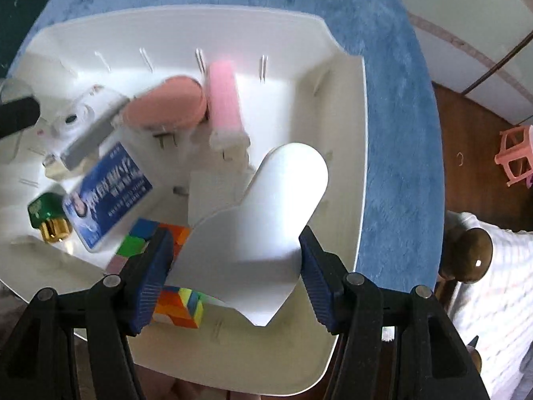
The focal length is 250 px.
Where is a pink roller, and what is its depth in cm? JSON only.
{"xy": [225, 100], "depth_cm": 18.1}
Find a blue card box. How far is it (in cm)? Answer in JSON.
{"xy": [107, 197], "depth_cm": 17.3}
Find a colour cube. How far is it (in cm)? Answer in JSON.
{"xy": [177, 301], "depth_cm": 12.1}
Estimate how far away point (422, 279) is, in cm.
16.9
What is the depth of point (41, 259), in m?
0.186
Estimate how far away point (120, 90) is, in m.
0.233
